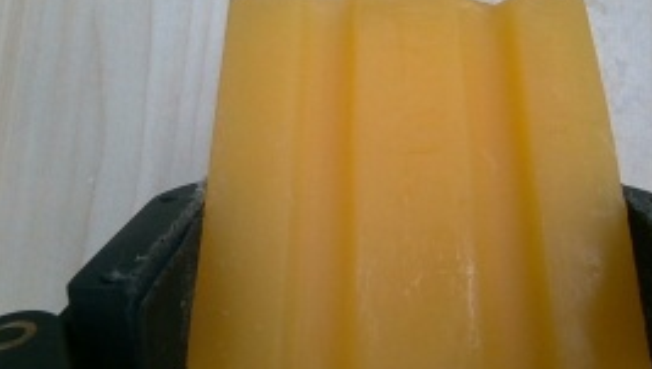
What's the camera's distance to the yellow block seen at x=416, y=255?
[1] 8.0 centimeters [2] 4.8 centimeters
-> [1]
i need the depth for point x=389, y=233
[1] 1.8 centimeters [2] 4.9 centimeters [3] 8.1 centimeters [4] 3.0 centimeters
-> [3]
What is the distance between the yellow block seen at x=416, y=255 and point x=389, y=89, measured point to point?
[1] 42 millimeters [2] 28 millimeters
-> [2]
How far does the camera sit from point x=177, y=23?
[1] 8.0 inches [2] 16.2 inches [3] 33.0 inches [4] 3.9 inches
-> [1]
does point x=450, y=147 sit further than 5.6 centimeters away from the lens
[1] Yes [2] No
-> [1]
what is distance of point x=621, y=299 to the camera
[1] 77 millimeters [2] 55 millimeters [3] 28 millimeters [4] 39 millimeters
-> [1]
